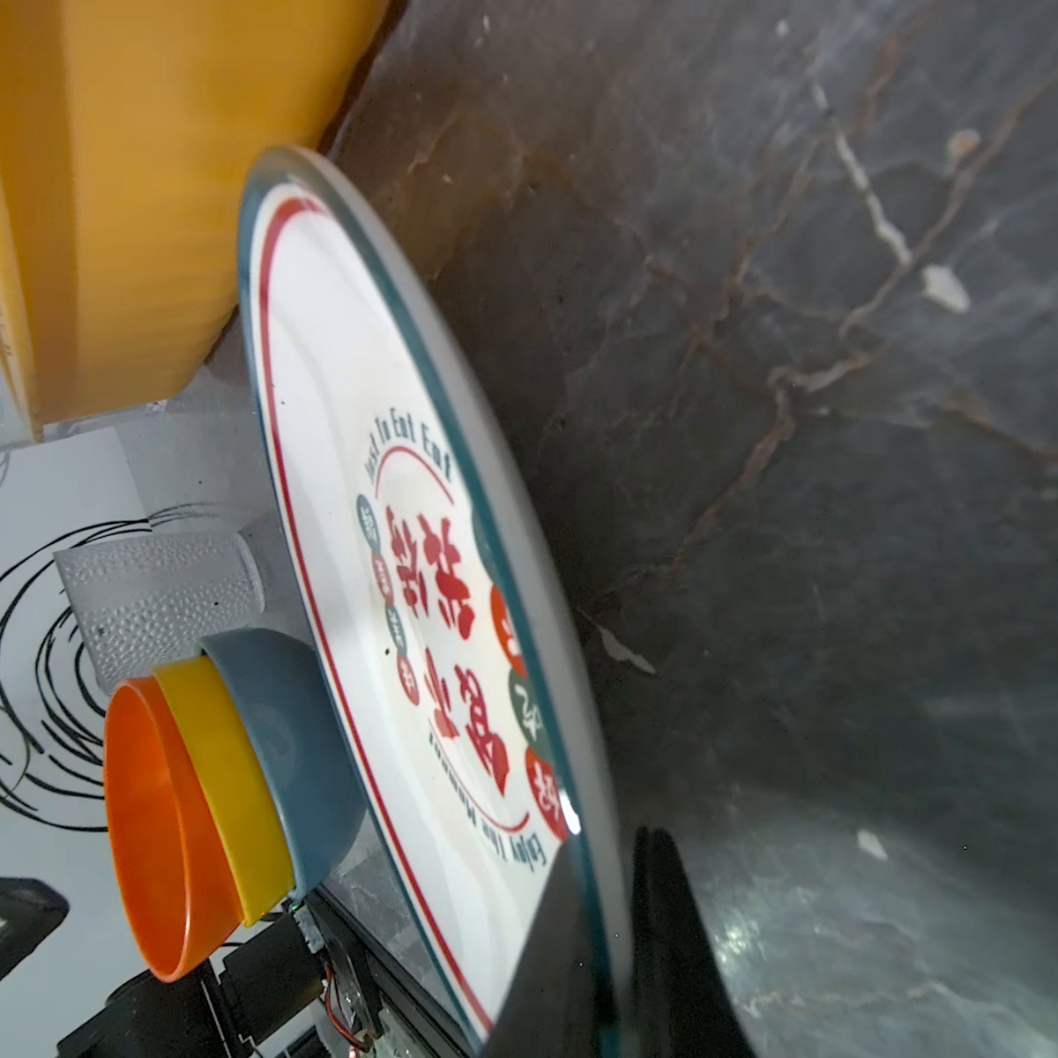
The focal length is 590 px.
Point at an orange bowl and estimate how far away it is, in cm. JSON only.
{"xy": [188, 879], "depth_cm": 20.7}
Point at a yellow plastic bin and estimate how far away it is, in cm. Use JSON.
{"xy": [94, 115], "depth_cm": 10.0}
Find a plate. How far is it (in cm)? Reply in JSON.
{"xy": [447, 641], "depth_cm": 15.7}
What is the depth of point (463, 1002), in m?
0.165
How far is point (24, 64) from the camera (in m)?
0.085
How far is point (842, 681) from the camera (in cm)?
9.0
